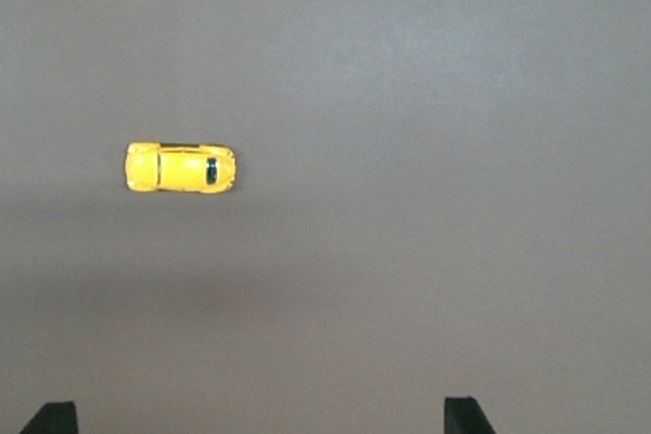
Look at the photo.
### What's the hand-relative offset to the yellow beetle car located at (156, 164)? Report lengths in cm. Return JSON. Count right and down and forward as positive.
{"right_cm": -12.3, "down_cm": -2.8, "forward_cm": 42.2}

